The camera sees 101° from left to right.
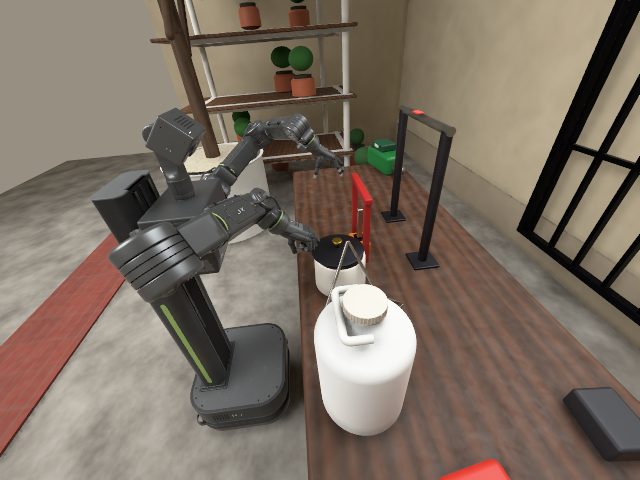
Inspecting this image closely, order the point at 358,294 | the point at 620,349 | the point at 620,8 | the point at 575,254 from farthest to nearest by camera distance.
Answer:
the point at 575,254 → the point at 620,349 → the point at 620,8 → the point at 358,294

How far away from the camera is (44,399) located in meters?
1.50

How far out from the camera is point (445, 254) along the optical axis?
3.566 feet

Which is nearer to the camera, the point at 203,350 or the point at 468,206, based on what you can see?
the point at 203,350

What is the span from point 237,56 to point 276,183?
199.6 centimetres

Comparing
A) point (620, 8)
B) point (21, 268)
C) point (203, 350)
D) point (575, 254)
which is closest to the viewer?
point (203, 350)

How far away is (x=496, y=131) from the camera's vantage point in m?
2.38

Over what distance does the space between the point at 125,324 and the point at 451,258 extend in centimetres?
216.1

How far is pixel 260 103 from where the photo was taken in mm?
2784

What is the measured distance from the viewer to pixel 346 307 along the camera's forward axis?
1.558 feet

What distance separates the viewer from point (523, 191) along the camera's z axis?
85.35 inches

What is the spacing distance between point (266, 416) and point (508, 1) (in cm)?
334.4

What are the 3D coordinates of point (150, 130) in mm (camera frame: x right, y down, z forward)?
(-423, -273, 661)

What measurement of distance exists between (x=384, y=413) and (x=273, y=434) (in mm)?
1016

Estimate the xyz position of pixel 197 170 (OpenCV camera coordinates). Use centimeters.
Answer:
(-104.2, -59.1, 225.5)

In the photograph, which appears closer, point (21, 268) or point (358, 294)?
point (358, 294)

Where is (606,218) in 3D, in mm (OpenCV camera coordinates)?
(1617, -121, 1495)

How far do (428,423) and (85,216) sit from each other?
4.27 meters

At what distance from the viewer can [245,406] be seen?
1168 millimetres

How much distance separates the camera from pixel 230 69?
3.98 meters

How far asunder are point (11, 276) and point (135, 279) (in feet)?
10.98

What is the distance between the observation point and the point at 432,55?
10.779 feet

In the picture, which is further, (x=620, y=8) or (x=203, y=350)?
(x=620, y=8)
